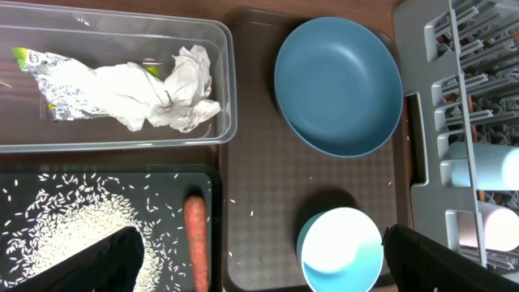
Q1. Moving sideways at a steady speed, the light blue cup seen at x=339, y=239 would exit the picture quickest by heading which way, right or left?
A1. right

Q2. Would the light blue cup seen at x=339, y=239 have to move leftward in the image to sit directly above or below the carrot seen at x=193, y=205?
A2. yes

